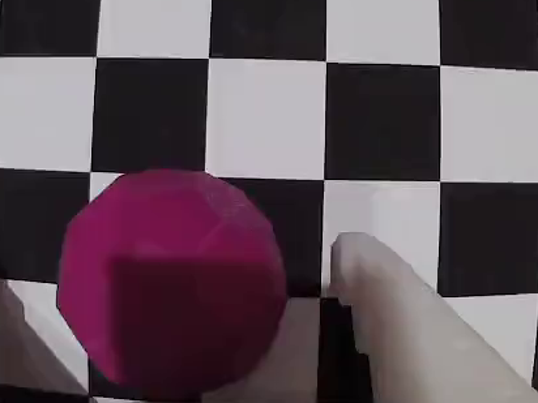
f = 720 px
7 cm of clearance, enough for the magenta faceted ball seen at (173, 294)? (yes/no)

yes

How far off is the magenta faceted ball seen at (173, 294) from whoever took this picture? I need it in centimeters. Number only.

9.7

